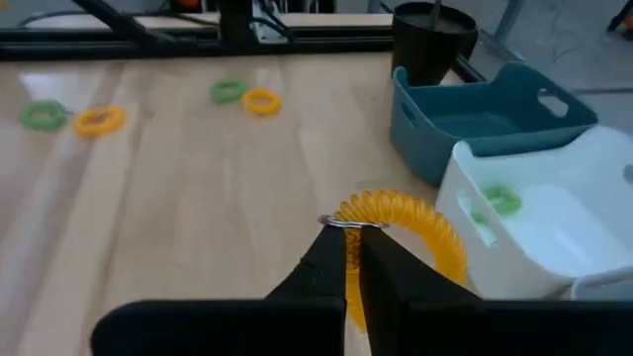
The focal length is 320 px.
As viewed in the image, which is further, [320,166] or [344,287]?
[320,166]

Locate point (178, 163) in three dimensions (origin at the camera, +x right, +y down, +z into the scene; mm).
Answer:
(-154, -18, 353)

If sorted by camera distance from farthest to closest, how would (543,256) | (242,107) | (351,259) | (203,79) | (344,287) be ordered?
(203,79) → (242,107) → (543,256) → (351,259) → (344,287)

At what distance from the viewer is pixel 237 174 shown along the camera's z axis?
348mm

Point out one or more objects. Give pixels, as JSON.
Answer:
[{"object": "metal ring", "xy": [340, 222]}, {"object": "orange spring keychain", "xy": [406, 226]}]

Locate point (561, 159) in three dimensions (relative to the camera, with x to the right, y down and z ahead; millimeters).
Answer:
(259, -22, 338)

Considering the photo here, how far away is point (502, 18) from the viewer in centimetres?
259.8

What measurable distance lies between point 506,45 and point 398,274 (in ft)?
10.687

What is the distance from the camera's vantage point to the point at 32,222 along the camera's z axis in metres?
0.287

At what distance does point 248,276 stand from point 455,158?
20.1cm

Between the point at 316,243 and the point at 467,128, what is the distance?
41.2 centimetres

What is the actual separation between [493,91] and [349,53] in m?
0.250

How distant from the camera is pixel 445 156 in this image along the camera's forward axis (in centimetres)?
31.4

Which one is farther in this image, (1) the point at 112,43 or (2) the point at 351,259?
(1) the point at 112,43

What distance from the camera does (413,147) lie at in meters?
0.349

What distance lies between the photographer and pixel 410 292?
61mm

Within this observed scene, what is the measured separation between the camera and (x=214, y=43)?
20.34 inches

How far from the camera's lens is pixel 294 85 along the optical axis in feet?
1.582
